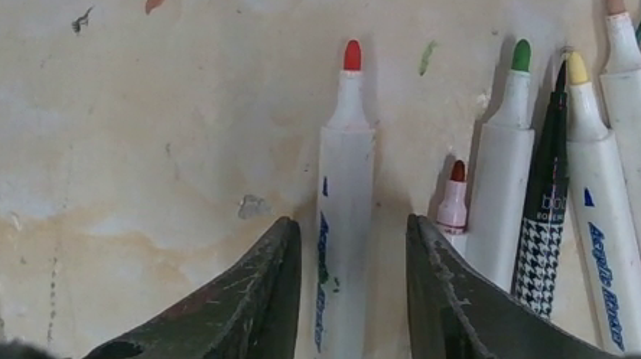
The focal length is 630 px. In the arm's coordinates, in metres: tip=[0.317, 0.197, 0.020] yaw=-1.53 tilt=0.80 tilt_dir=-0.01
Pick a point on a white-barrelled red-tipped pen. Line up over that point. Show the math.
White-barrelled red-tipped pen: at (344, 183)
Where the gripper would land: (354, 230)
Offset right in the image ≈ -0.003 m
Offset up in the image ≈ 0.011 m
Image right, in the arm's axes = (cos(yaw), sin(yaw)) = (cos(-1.53), sin(-1.53)) = (0.041, -0.999)
Image up, in the arm's axes = (-sin(yaw), cos(yaw)) = (0.999, 0.041)
Move = offset right × image right + offset up × image up = -0.003 × (0.041, -0.999) + 0.011 × (0.999, 0.041) = (0.011, 0.003) m
Goal = tip + move = (0.317, 0.197) + (0.011, 0.003) = (0.328, 0.200) m
Distance to move = √(0.011² + 0.003²) = 0.011 m
Lined up already (within 0.02 m)? 0.011 < 0.02, so yes
